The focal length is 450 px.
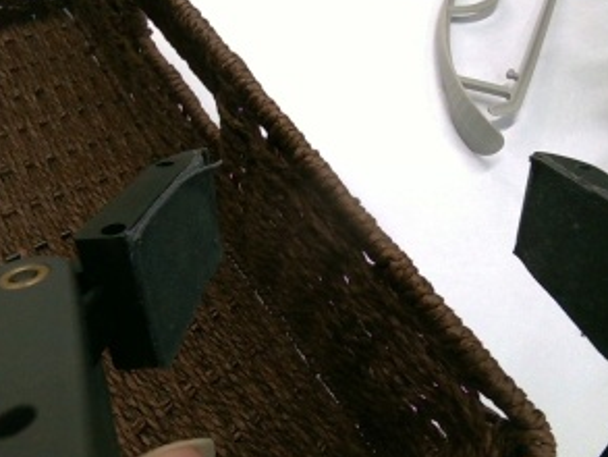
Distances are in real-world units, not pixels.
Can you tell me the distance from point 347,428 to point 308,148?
5.41 inches

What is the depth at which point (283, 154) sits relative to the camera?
0.149m

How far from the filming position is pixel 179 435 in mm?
197

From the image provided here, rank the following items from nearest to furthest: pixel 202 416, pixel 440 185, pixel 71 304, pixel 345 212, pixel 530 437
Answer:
pixel 71 304
pixel 530 437
pixel 345 212
pixel 202 416
pixel 440 185

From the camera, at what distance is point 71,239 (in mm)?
237

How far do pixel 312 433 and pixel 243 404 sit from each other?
3.4 centimetres

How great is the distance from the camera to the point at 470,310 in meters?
0.250

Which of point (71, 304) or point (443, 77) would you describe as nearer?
point (71, 304)

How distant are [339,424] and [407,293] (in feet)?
0.374

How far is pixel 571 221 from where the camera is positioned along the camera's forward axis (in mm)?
91

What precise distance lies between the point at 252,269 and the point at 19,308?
0.163 metres

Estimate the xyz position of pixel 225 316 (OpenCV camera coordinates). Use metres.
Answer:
(-0.038, 0.043, 0.227)

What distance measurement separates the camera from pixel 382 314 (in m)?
0.138

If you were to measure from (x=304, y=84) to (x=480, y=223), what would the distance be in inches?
6.22

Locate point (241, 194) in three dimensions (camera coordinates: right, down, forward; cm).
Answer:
(-2.7, -1.5, 20.1)

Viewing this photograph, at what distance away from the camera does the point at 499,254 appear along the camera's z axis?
27.4cm

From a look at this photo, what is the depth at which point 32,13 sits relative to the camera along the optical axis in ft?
1.039

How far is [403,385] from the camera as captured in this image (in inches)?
5.72

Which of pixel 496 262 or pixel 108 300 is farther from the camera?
pixel 496 262

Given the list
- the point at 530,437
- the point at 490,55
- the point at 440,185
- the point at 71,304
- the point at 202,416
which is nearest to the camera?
the point at 71,304

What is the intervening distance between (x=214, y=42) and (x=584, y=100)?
0.354m

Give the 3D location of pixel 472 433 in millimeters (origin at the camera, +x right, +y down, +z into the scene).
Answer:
(46, 56, 119)
